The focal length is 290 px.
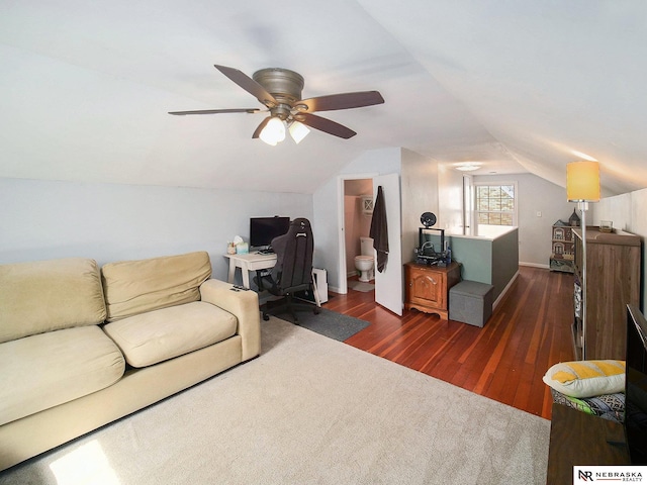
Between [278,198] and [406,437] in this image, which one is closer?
[406,437]

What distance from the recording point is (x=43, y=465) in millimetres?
1669

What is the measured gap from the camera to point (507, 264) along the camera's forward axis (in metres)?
4.62

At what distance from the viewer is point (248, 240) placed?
13.6 ft

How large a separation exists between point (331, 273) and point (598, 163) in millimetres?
3587

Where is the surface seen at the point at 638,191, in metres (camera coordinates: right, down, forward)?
(2.30, -0.37, 2.10)

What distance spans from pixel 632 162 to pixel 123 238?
160 inches

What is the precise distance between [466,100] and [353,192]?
12.0 feet

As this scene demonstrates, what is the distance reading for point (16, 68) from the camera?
1752 millimetres

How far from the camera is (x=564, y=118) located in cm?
144

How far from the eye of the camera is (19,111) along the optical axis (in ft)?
6.53

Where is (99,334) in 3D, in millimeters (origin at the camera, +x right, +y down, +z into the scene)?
(-1703, 704, 2193)

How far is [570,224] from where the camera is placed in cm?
564

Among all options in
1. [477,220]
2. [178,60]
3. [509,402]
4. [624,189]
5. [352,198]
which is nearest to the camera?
[178,60]

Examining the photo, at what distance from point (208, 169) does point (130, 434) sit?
2.56 metres

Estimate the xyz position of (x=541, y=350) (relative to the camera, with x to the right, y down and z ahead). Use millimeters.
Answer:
(2129, 1052, 2818)

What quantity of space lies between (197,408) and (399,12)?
2612 mm

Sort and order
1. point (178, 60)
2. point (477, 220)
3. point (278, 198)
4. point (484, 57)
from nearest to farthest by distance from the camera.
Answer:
point (484, 57) < point (178, 60) < point (278, 198) < point (477, 220)

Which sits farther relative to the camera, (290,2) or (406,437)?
(406,437)

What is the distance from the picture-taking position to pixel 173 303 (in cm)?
287

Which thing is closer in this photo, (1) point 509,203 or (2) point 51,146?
(2) point 51,146

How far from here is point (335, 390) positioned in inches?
89.2

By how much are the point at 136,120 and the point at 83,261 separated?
4.34ft
